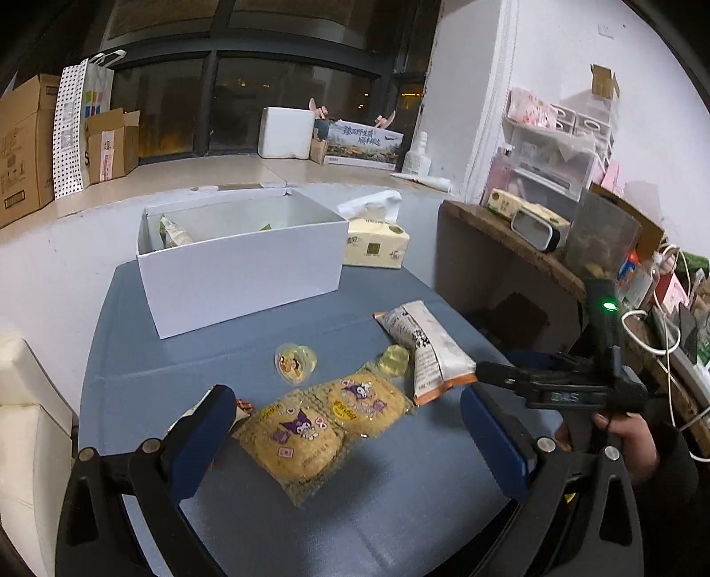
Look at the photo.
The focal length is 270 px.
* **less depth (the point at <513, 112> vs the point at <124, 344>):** the point at <124, 344>
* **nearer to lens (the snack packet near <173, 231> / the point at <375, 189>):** the snack packet near <173, 231>
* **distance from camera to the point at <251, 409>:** 23.9 cm
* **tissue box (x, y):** <376, 243>
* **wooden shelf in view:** true
